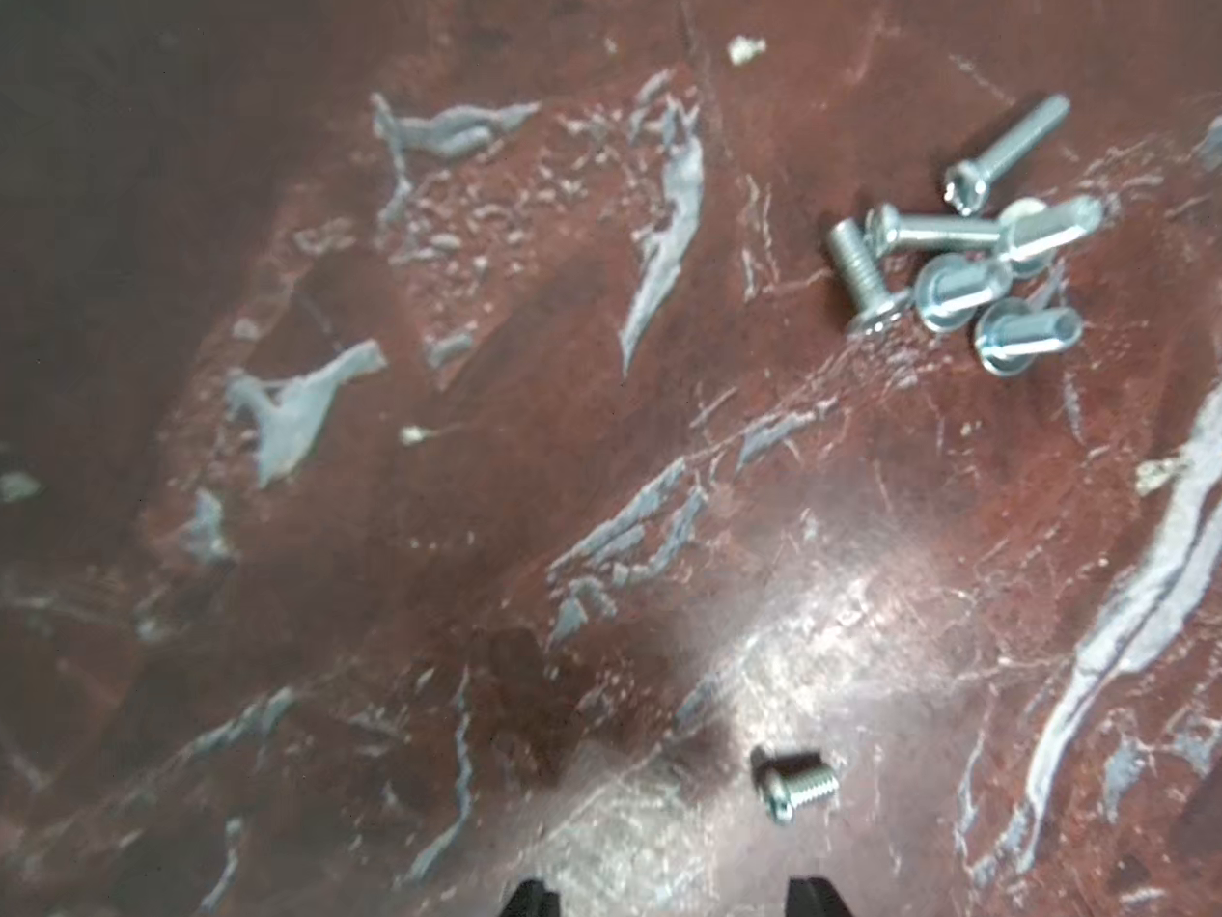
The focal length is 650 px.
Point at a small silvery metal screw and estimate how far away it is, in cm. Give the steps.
Location: (972, 176)
Edge pixels: (949, 205), (1049, 97)
Apparent size = sqrt((1049 - 949)**2 + (205 - 97)**2) = 147 px
Physical size ~ 2.3 cm
Distance from the camera = focal length * physical size / apparent size = 650 * 2.3 / 147 = 10.2 cm
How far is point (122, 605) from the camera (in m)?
0.099
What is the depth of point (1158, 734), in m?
0.131
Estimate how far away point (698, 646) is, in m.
0.114
